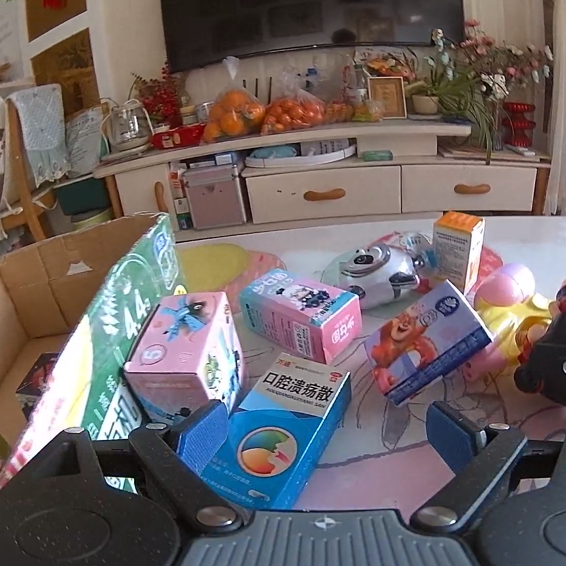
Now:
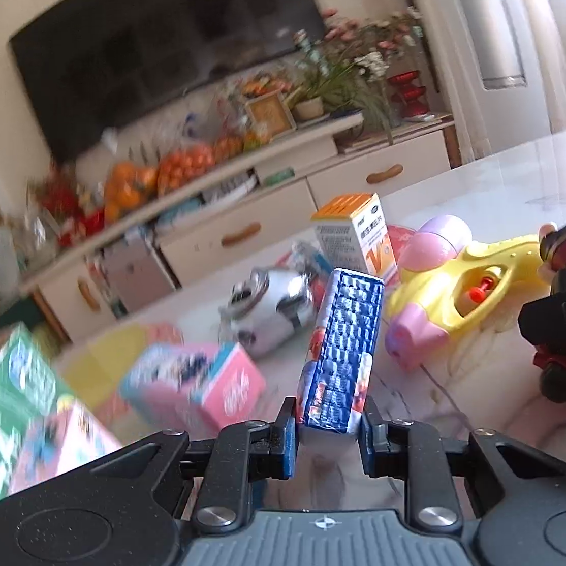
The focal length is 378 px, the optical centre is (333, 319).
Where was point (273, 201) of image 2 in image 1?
[364, 174]
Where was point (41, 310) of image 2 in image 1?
[109, 197]
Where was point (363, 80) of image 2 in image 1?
[481, 96]
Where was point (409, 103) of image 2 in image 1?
[515, 132]
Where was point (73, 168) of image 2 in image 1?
[184, 79]
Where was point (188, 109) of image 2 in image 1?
[312, 64]
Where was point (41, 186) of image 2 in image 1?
[148, 85]
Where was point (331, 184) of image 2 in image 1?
[422, 180]
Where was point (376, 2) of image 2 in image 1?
[515, 26]
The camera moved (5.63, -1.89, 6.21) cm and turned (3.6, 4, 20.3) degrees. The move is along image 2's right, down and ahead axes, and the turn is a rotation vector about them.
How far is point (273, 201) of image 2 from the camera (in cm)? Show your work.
Same point in image 1: (364, 174)
Lens distortion: too large to triangulate
Estimated depth ≈ 119.3 cm
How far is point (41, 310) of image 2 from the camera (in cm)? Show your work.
Same point in image 1: (109, 197)
Lens distortion: too large to triangulate
Estimated depth ≈ 113.2 cm
